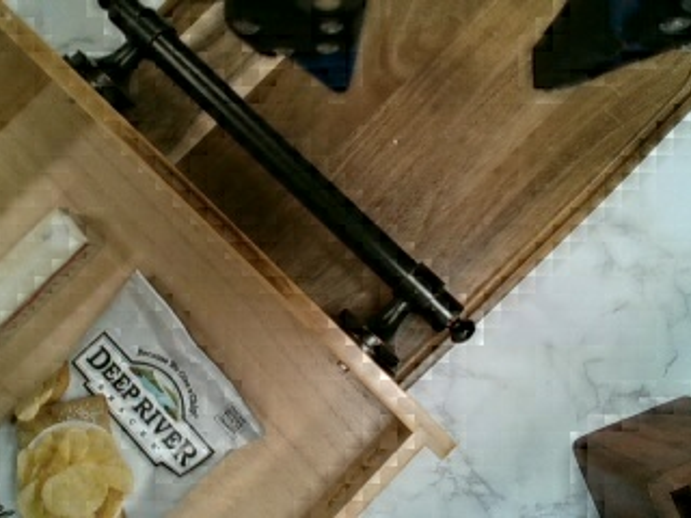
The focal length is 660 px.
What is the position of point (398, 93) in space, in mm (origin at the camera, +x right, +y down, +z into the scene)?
(37, -114, 463)

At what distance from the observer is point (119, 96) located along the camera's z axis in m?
0.398

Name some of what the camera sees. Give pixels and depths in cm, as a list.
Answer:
- handle (299,180): 38.8 cm
- drawer (221,314): 43.5 cm
- bag (137,415): 39.9 cm
- board (493,162): 45.7 cm

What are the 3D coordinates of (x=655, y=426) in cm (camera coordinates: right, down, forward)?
(18.8, 10.2, 41.8)

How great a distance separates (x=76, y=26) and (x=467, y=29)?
282 millimetres

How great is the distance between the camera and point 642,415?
0.448 meters

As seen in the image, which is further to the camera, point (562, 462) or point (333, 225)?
point (562, 462)

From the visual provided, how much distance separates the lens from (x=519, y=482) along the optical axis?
454mm

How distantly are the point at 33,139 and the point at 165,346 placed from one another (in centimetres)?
17.4

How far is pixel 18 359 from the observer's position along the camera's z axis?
43.4 centimetres

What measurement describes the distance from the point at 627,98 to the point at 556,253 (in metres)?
0.114

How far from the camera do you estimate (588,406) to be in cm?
45.7

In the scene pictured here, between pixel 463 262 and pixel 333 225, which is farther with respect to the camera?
pixel 463 262

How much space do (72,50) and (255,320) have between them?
0.799 ft

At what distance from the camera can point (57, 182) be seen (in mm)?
445

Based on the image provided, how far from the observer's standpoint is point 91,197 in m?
0.443

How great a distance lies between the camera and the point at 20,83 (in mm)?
431
